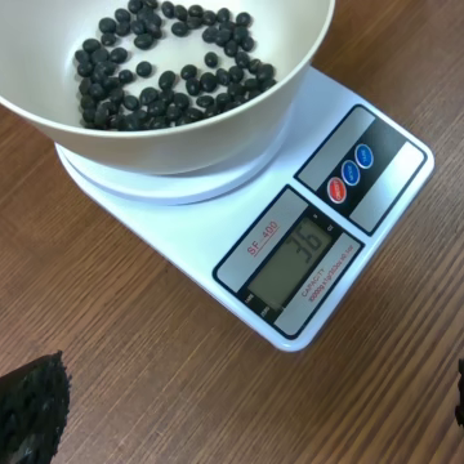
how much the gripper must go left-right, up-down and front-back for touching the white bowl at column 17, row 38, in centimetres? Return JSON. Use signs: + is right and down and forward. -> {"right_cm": -12.6, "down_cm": -6.9, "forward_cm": 15.8}
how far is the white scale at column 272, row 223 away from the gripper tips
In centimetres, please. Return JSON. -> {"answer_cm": 14.1}
